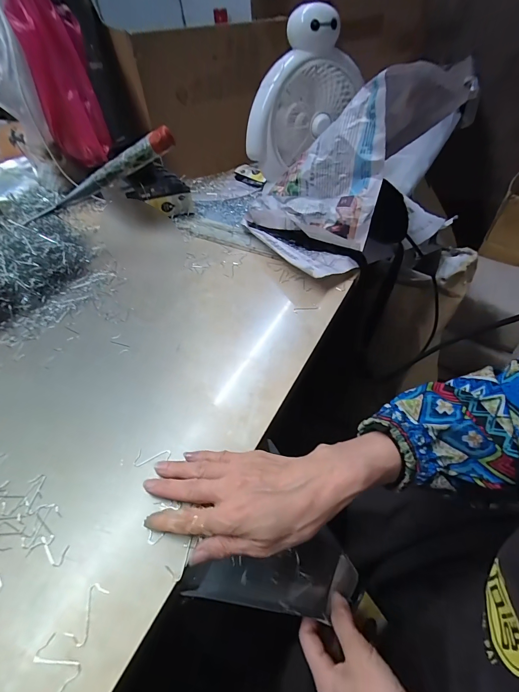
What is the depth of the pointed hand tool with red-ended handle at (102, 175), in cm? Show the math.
Edges: (26, 225), (168, 128)
Real size ≈ 25.3 cm
Size in pixels = √((168 − 26)² + (225 − 128)²) = 172 px
Focal length ≈ 320 px
Depth = focal length × real size / size in pixels = 320 × 25.3 / 172 = 47.1 cm
